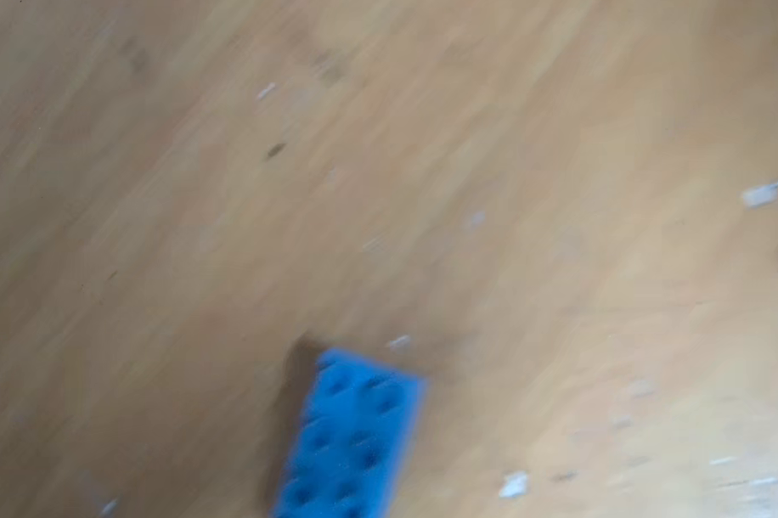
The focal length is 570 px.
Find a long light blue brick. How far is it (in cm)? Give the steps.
Pixel: (344, 473)
Edges: (284, 457), (393, 490)
Apparent size = sqrt((393 - 284)^2 + (490 - 457)^2) = 114 px
Real size ≈ 3.4 cm
Depth = focal length * real size / apparent size = 570 * 3.4 / 114 = 17.0 cm
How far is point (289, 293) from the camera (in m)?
0.195
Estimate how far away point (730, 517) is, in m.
0.171
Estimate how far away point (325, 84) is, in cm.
20.3
